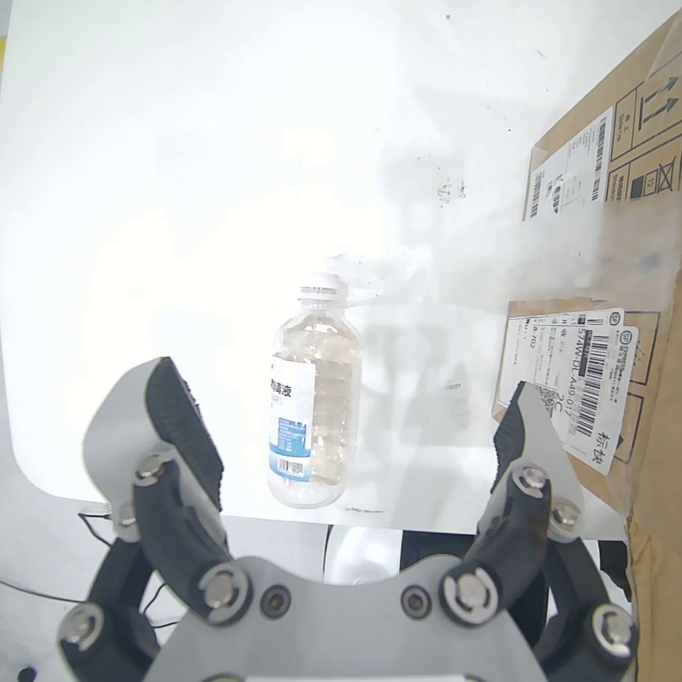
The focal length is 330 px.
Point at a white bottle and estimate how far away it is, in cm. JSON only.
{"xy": [314, 369], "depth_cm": 23.4}
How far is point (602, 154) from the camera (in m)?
0.176
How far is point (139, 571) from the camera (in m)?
0.077
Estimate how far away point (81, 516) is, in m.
0.983
